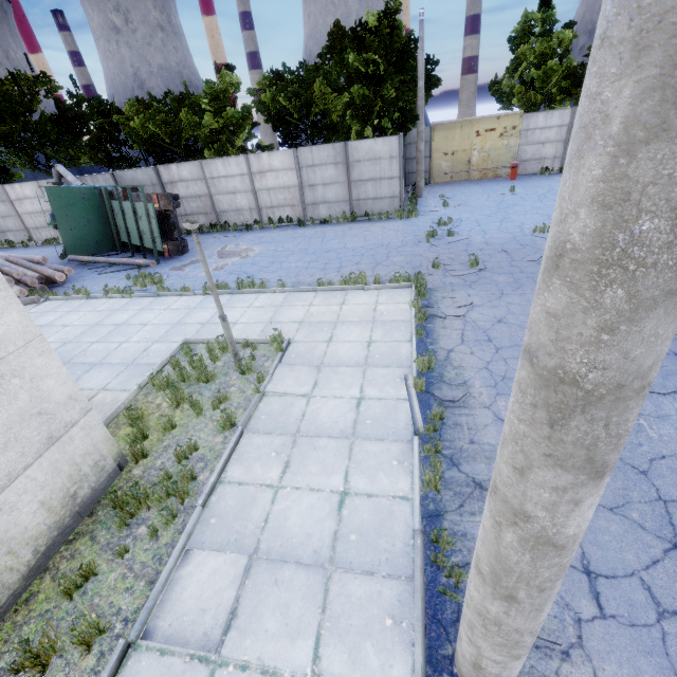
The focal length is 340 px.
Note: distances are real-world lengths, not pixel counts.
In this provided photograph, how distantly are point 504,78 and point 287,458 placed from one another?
1662 inches

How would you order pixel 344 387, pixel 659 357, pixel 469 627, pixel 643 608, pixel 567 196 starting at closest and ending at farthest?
pixel 567 196 → pixel 659 357 → pixel 469 627 → pixel 643 608 → pixel 344 387

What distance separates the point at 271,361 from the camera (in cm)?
798

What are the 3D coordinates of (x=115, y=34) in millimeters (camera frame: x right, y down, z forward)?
(-52173, -71257, 79312)

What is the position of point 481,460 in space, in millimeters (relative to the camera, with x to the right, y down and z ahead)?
(2157, 1839, 5094)

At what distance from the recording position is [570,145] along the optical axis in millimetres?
999

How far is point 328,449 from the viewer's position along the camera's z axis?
18.4 ft

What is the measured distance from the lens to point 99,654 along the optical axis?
3.64m

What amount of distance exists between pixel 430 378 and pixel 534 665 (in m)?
4.25

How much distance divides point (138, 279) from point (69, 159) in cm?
1842

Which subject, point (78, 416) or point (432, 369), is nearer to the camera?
point (78, 416)

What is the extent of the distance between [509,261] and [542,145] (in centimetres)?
1759

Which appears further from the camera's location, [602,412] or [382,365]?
[382,365]

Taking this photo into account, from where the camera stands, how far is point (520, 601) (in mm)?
2000

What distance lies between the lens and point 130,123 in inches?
773

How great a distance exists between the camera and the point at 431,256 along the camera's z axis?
12586 mm

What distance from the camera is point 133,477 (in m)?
5.57

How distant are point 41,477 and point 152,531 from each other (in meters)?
1.60

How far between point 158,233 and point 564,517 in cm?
1708

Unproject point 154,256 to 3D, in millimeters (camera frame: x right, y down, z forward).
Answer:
(-8459, -3779, 15602)

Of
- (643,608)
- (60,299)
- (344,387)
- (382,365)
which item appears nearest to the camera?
(643,608)

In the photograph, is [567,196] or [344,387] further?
[344,387]

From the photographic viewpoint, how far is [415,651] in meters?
3.27
